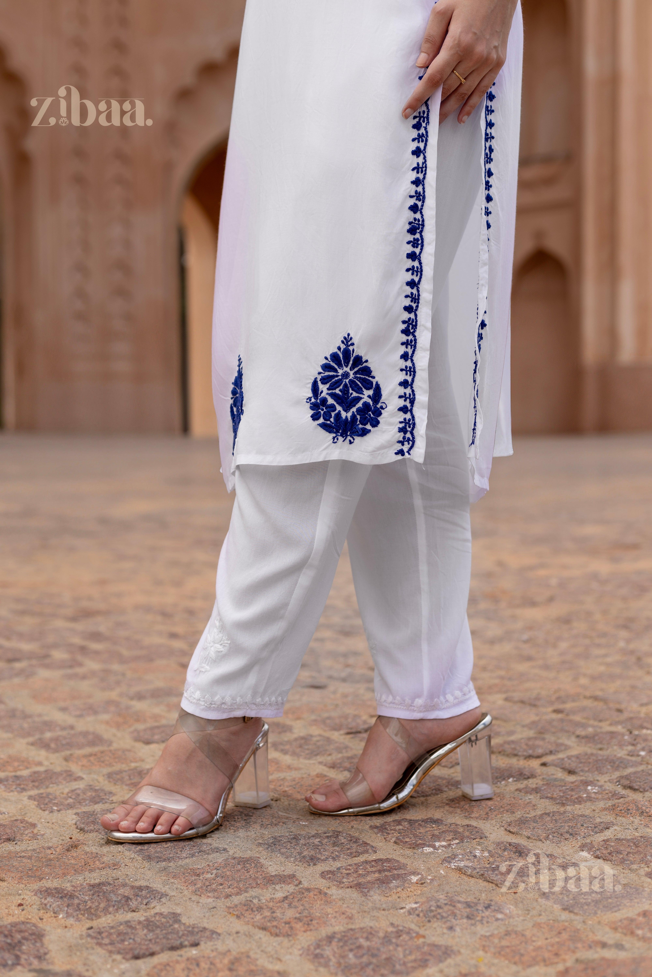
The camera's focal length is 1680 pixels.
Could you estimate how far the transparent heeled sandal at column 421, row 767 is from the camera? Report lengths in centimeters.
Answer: Roughly 188.5 cm.
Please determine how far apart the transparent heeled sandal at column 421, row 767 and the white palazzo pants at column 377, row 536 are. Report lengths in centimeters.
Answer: It comes to 26.3 cm.
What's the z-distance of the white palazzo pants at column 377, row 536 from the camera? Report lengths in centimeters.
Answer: Depth: 189.7 cm.
